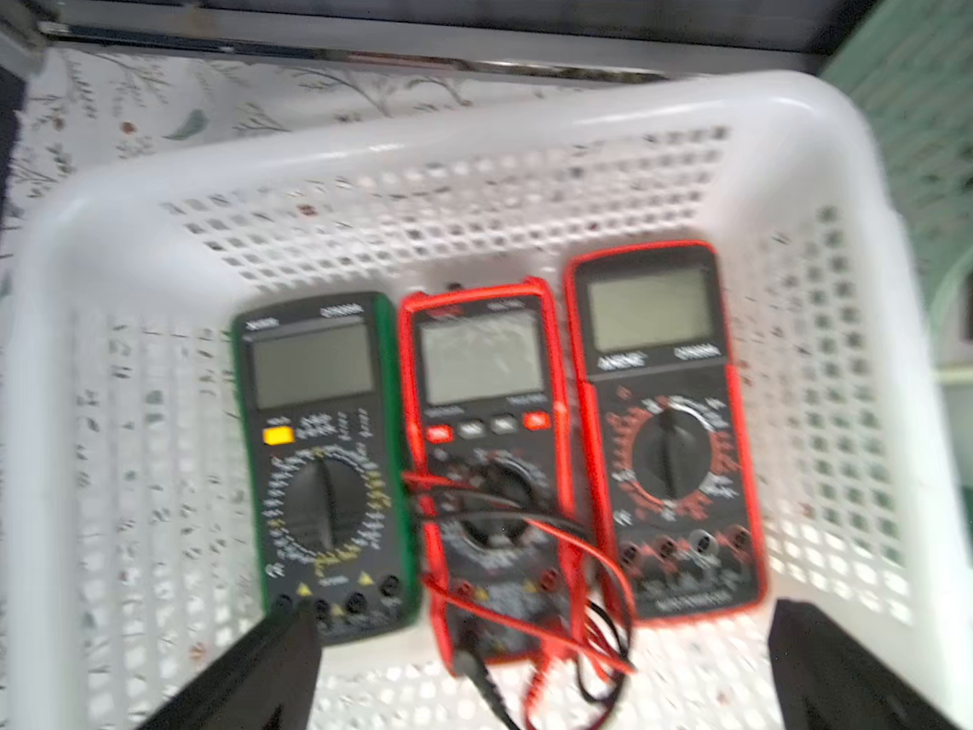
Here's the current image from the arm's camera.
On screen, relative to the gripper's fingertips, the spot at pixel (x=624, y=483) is higher.
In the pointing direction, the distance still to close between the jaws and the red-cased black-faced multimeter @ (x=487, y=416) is 132 mm.
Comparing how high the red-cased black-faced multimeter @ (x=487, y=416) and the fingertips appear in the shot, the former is higher.
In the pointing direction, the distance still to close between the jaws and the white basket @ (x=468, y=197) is 174 mm.
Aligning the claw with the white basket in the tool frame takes 32 mm left and 46 mm up.
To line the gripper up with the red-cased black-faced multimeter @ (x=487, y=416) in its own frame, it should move 23 mm left and 42 mm down.
